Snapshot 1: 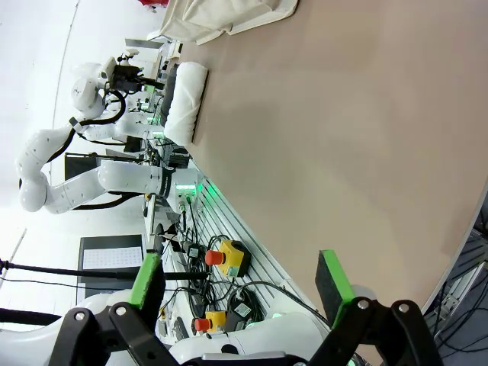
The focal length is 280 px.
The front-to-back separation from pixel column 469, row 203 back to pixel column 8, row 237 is 2.79 m.
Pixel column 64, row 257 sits 3.09 m from the camera.
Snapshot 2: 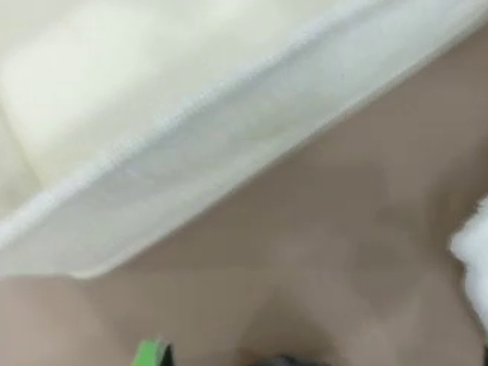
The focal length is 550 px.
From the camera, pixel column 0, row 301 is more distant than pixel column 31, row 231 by 0.13 m.
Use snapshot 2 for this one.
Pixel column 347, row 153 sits 0.28 m from the camera.
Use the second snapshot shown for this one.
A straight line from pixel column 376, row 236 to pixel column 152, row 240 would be 0.11 m long.
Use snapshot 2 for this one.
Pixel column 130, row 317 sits 0.28 m from the camera.
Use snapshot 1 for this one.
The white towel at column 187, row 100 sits 0.67 m from the camera.
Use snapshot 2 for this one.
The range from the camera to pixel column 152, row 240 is 0.27 m.
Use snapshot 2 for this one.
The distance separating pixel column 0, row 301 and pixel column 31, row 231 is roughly 0.16 m.
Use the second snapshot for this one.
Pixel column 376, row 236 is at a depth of 0.27 m.
